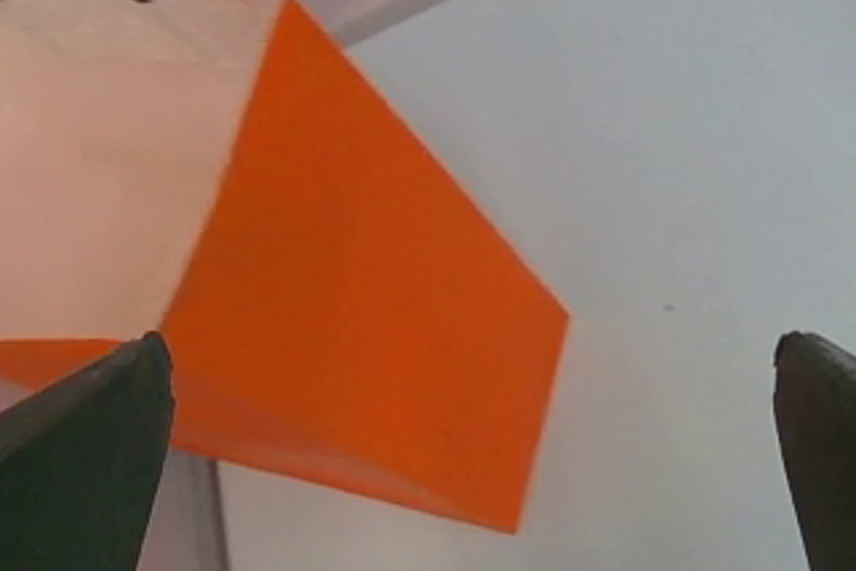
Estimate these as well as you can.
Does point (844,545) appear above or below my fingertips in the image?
below

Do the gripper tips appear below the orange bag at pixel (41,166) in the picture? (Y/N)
Y

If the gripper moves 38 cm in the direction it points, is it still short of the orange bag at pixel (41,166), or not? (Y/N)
N

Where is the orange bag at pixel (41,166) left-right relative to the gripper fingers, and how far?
197 mm to the left

